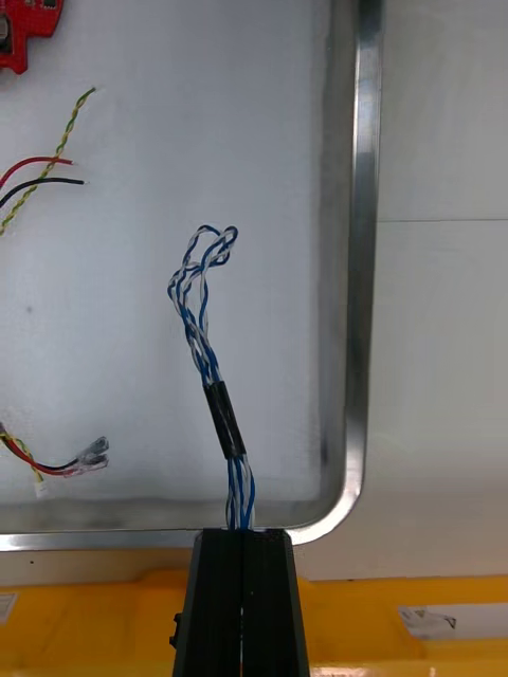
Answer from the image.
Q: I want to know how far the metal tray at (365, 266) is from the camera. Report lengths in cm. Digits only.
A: 18.7
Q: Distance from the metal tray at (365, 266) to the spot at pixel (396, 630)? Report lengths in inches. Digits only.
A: 7.1
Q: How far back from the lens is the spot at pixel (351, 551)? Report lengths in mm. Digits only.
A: 250
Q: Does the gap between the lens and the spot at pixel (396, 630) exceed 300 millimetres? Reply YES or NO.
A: NO
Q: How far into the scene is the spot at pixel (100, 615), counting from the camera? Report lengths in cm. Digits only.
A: 21.9
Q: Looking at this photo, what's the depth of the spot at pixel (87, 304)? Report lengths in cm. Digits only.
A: 21.1
